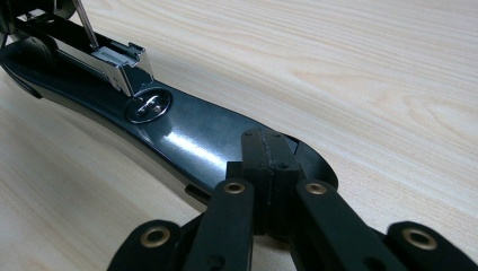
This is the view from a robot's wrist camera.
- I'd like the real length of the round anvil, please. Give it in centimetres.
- Probably 2.6 cm.
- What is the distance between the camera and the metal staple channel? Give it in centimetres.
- Looks like 12.0 cm.
